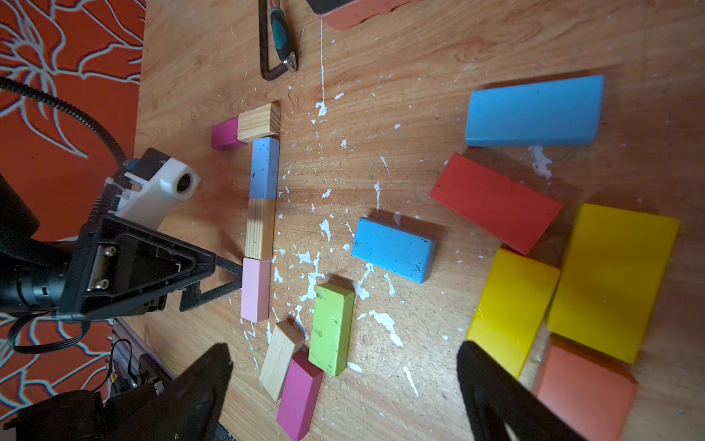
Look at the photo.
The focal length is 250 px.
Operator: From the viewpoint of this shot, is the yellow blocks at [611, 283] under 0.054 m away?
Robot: No.
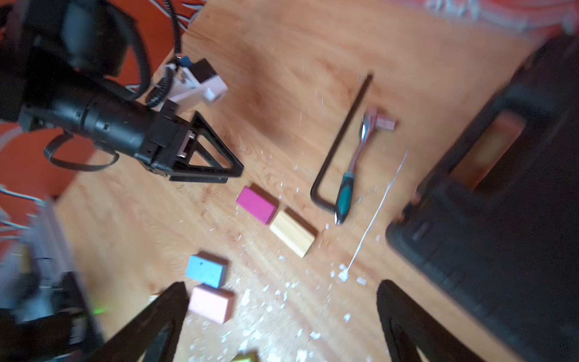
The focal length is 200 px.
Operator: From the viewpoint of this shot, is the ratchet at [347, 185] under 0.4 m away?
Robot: Yes.
